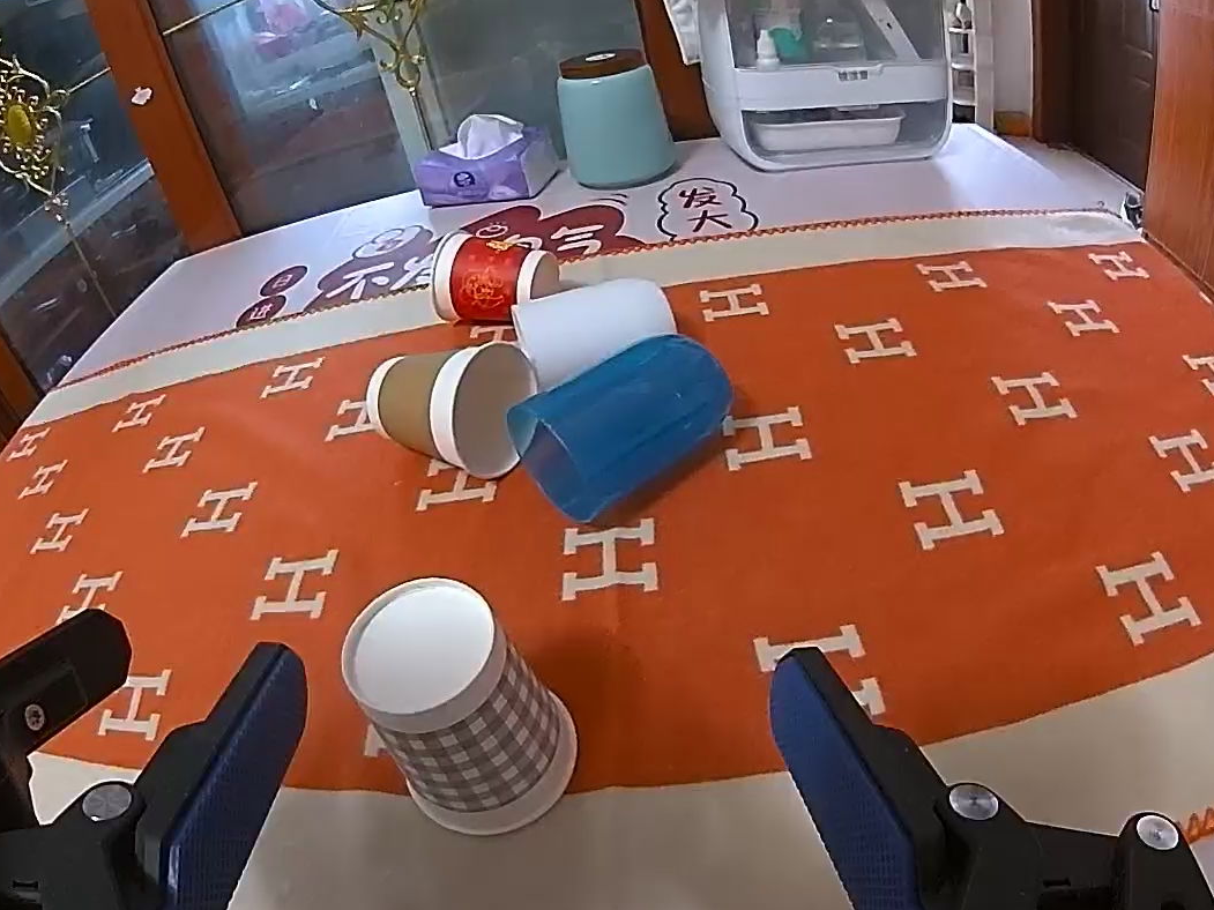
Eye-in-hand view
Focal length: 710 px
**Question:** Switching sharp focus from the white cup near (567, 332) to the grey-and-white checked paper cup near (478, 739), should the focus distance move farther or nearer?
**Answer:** nearer

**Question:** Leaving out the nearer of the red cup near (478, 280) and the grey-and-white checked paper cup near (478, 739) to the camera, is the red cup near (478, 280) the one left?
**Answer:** yes

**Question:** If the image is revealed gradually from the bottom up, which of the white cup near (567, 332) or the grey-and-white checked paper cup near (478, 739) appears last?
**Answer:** the white cup

